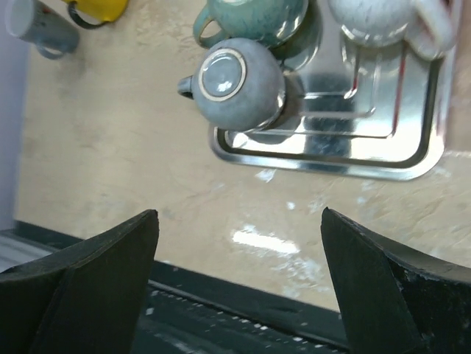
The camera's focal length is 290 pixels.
Q: Where along the depth axis is the handle at pixel [204, 18], counting from the camera? Tell me briefly.
A: The depth at the handle at pixel [204, 18] is 12.7 inches.
Q: Tell me whether the jaws would still fall short of the white mug at pixel [372, 22] once pushed 12 inches along their axis. Reply YES or NO.
A: NO
Q: left shift needed to align gripper with the handle at pixel [204, 18]? Reply YES or NO.
A: YES
